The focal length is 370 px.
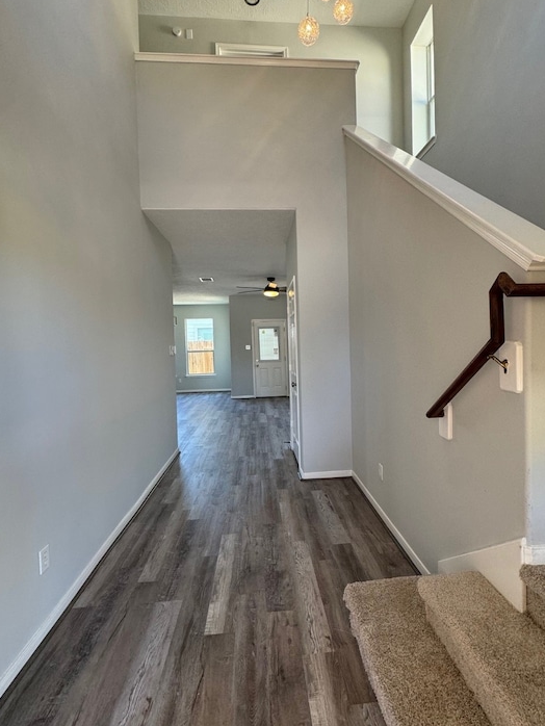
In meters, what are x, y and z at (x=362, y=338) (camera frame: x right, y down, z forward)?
(0.76, -0.21, 3.03)

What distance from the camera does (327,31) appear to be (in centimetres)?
497

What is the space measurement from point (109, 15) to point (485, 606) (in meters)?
4.19

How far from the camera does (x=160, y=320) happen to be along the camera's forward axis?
157 inches

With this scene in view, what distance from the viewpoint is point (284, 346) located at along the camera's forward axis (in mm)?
9471

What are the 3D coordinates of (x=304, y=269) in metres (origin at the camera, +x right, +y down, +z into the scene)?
(0.31, -0.88, 3.43)

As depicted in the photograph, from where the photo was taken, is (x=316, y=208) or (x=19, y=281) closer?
(x=19, y=281)

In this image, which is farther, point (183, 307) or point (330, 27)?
point (183, 307)

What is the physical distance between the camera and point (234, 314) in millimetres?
9452

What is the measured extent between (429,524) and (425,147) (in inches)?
170

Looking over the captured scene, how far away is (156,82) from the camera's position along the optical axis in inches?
129

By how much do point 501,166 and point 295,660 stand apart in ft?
11.8

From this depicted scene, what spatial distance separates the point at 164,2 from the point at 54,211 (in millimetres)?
4581

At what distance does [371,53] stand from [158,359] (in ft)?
16.7

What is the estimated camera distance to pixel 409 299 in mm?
2059

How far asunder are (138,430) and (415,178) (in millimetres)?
2783

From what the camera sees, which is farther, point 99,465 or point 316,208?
point 316,208

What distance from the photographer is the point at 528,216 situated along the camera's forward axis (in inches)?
101

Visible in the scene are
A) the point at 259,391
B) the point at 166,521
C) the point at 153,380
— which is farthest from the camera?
the point at 259,391

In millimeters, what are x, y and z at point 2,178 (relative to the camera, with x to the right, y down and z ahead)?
(-1099, -760, 1544)

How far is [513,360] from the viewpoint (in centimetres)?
122

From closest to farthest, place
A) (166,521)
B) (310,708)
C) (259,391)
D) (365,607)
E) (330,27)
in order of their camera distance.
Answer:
(310,708) < (365,607) < (166,521) < (330,27) < (259,391)

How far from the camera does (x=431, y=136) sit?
4539 millimetres
